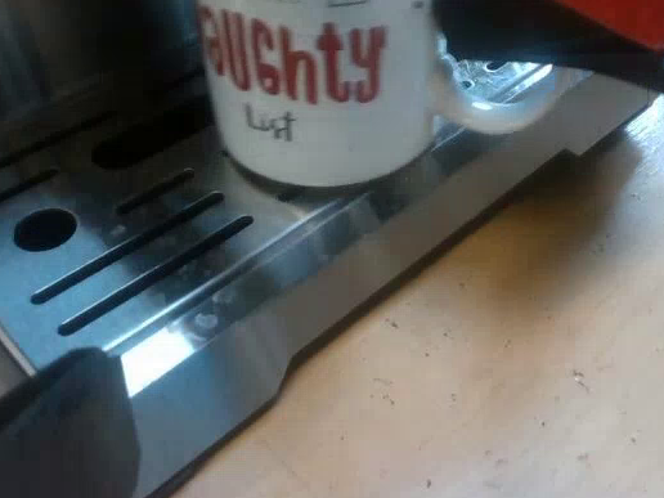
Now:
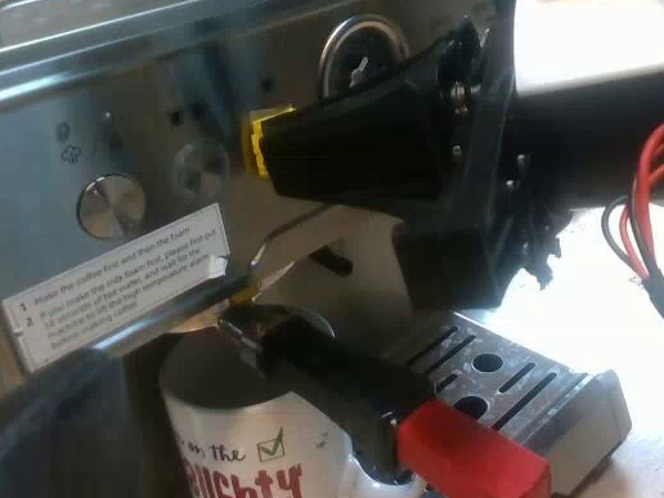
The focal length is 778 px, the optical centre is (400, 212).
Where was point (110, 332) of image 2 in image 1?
out of view
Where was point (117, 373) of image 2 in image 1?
on the gripper
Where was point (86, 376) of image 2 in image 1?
on the gripper
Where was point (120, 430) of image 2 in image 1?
on the gripper
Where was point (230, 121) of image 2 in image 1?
out of view
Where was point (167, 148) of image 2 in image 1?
out of view
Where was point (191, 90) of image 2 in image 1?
out of view
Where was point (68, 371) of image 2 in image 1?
on the gripper
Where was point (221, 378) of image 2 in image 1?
out of view
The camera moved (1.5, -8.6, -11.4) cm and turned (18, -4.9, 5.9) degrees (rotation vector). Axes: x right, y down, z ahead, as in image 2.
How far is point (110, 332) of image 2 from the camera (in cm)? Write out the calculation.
In image 1: out of view, so can't triangulate
Depth by eye ≈ 23.7 cm
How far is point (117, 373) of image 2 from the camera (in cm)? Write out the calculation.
In image 1: it moves with the camera, so can't triangulate
Depth by eye ≈ 11.9 cm
